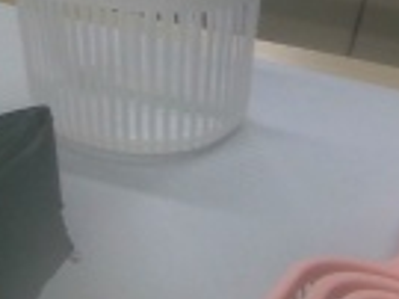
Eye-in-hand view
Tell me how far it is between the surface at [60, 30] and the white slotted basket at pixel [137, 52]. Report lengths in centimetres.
approx 4.2 centimetres
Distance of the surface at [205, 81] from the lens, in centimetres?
The camera is 33.3 centimetres from the surface at [205, 81].
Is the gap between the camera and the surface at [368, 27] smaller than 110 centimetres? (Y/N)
N
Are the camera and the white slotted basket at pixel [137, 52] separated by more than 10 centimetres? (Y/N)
Y
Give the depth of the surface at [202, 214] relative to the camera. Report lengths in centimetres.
Roughly 30.1 centimetres.
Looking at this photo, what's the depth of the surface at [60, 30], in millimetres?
That's 329 millimetres.
